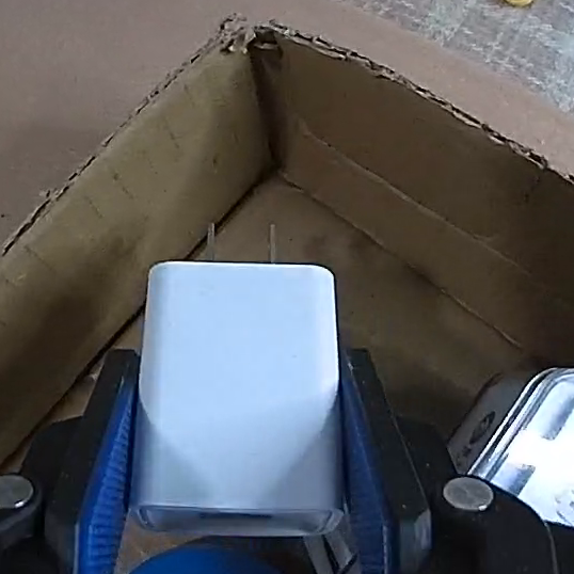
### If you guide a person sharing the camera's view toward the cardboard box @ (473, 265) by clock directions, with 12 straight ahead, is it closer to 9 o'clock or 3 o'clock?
3 o'clock

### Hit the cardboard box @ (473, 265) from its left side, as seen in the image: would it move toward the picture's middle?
no

